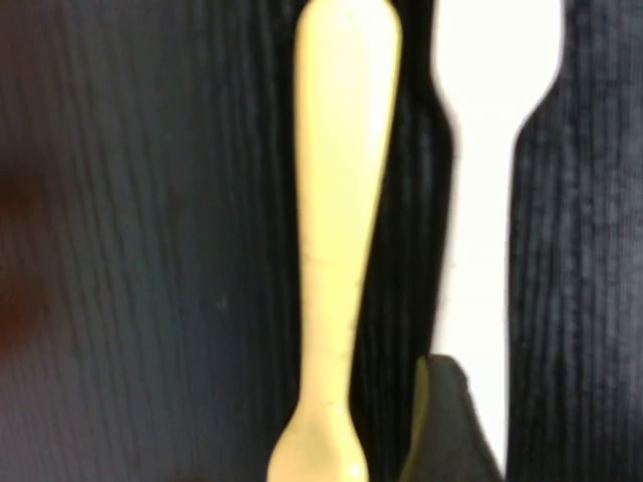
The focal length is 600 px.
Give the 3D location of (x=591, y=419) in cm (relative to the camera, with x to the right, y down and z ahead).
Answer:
(7.2, 4.5, 16.2)

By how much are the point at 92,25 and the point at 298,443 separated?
0.120m

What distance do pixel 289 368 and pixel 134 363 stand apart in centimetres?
4.4

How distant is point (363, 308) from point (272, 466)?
0.052 metres

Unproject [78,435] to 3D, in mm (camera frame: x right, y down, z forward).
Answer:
(-69, 54, 178)

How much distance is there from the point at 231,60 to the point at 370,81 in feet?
0.115

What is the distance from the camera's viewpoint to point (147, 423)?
175 millimetres

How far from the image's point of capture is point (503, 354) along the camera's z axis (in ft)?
0.517

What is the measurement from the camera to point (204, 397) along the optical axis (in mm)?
172

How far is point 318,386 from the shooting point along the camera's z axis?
0.527 ft

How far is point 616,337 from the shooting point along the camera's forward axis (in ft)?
0.510

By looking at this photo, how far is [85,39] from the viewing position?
0.151 meters

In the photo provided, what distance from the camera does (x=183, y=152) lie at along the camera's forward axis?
0.155 m

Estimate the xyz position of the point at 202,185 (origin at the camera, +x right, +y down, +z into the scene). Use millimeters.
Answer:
(-30, -17, 157)

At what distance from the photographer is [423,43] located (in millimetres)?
142

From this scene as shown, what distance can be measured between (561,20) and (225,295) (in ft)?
0.345

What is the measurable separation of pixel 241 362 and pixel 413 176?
0.228 feet

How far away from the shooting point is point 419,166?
14.9 centimetres
